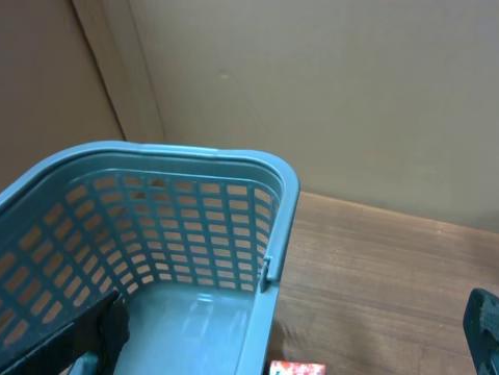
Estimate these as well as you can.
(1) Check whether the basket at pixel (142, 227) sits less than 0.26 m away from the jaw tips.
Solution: nope
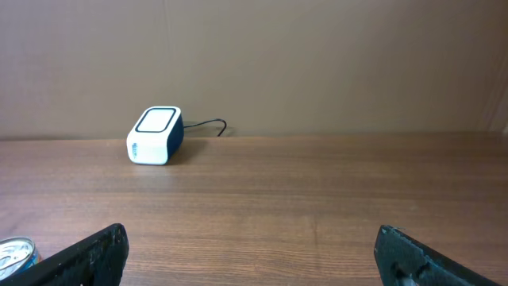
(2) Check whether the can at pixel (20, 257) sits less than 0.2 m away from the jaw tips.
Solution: nope
